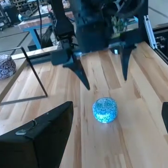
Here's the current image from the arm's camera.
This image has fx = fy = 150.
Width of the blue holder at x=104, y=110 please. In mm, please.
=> 61mm
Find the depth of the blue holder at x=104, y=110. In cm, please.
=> 36.7cm
